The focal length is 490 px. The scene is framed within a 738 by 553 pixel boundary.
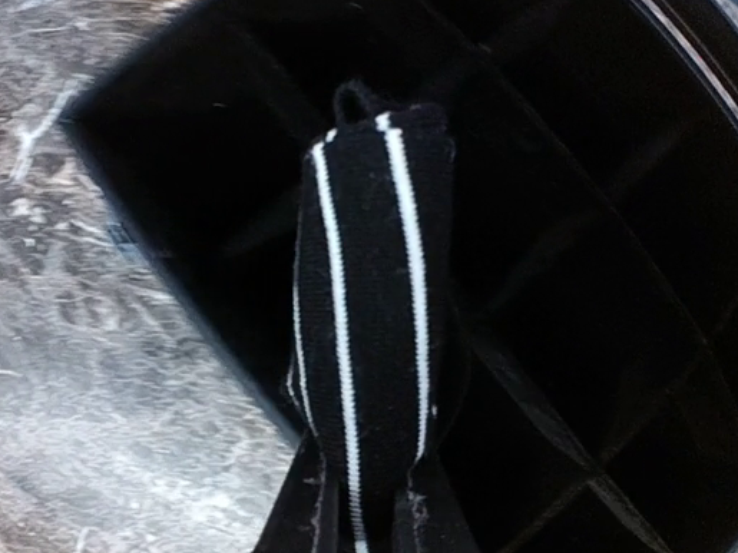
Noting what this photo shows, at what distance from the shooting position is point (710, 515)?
0.187 m

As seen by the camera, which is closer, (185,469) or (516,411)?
(516,411)

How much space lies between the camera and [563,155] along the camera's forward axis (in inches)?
7.86

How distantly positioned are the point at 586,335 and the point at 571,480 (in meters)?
0.064

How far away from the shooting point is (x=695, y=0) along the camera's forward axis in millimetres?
168

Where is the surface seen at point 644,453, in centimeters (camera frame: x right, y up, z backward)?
(12.8, -8.2, -19.4)

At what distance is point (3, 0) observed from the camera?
24.6 centimetres

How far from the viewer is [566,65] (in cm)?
20.1

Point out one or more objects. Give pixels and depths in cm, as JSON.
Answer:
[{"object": "black box", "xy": [155, 201], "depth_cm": 17.9}, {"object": "black sock", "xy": [370, 260], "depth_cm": 6.6}]

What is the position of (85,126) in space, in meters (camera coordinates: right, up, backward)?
(-0.115, 0.061, -0.170)

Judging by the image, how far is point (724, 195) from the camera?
0.198 meters

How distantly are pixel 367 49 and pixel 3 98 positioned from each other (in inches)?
9.38

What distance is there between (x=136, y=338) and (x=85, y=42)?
187 mm

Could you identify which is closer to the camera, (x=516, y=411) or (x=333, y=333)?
(x=333, y=333)

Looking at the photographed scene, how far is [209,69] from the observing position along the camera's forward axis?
0.190 metres

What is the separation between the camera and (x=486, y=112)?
201 mm

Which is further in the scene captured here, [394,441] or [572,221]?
[572,221]

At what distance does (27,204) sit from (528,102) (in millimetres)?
275
